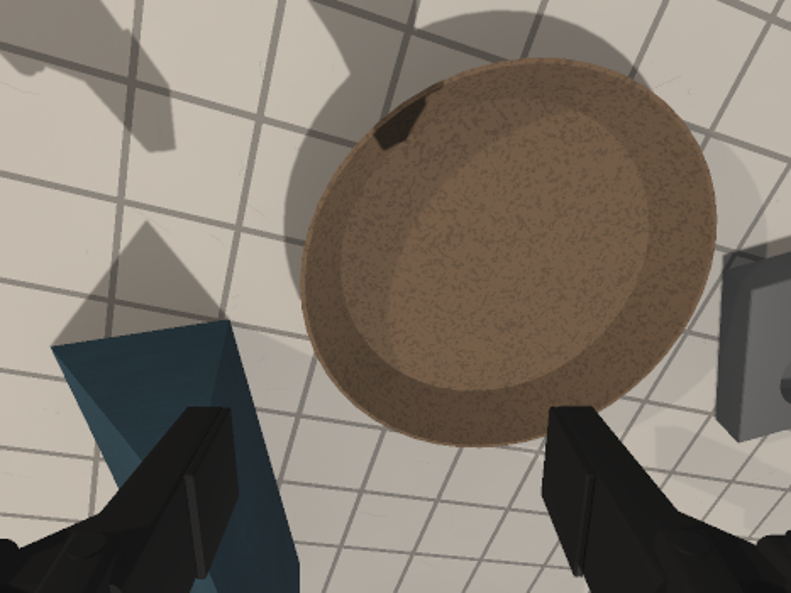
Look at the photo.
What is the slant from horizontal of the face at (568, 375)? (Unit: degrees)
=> about 55°
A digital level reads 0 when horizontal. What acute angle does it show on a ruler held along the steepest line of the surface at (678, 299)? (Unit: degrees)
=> about 57°
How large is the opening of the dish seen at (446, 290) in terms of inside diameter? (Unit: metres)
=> about 0.145 metres
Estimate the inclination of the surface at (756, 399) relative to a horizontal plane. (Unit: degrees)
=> about 0°
